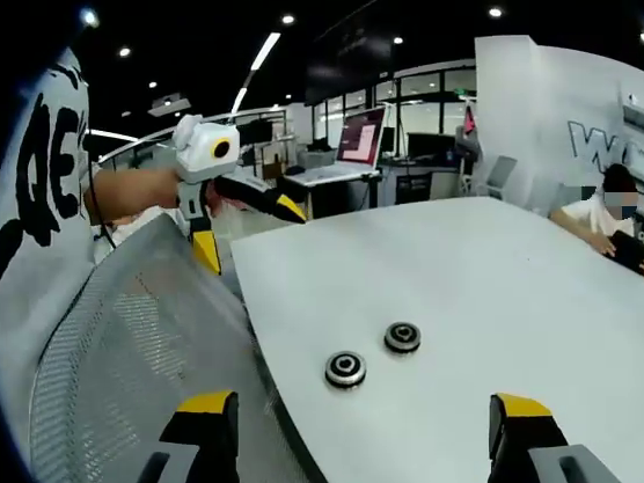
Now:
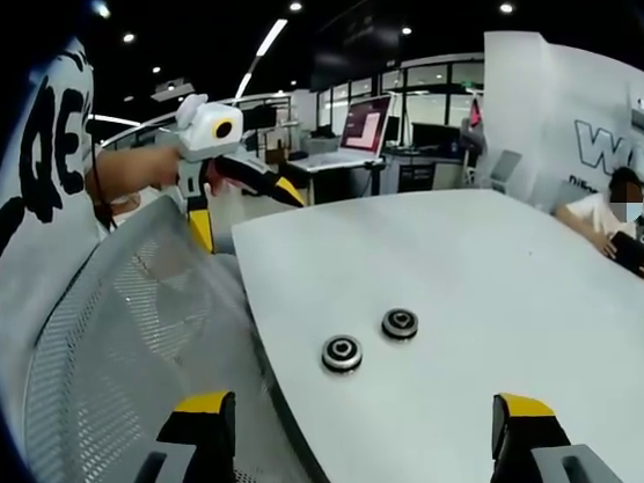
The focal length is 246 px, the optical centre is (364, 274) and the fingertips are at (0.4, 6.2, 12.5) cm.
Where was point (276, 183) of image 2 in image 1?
[277, 201]
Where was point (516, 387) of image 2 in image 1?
[513, 388]
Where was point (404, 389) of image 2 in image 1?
[408, 402]
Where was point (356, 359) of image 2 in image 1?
[360, 374]
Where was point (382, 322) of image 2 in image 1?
[385, 336]
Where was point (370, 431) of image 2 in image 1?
[374, 443]
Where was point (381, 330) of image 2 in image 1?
[384, 344]
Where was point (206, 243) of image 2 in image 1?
[213, 266]
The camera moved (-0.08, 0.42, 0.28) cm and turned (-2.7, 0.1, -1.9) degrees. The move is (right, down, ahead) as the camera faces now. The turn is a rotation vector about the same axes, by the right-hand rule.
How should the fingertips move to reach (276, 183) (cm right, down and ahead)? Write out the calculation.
Match in image 1: (277, 201)
Lens distortion: small
Corrected for the turn = (277, 201) rotated by (2.7, -0.1, 1.9) degrees = (278, 185)
Parallax in x = 278 − 276 = 2 px, too small to triangulate
Depth by eye ≈ 25.4 cm
Right of the camera ≈ -10.1 cm
Down from the camera ≈ -10.4 cm
Offset = (right, down, depth) − fingertips = (-10.1, -10.4, 25.4) − (0.4, 6.2, 12.5) = (-10.5, -16.6, 12.9) cm
Between the fingers? no
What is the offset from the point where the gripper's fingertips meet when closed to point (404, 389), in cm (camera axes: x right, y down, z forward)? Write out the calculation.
Match in image 1: (408, 402)
Lens distortion: too large to triangulate
Depth by eye ≈ 22.4 cm
Right of the camera ≈ 4.0 cm
Down from the camera ≈ 11.5 cm
Offset = (right, down, depth) − fingertips = (4.0, 11.5, 22.4) − (0.4, 6.2, 12.5) = (3.6, 5.3, 9.9) cm
Between the fingers? no
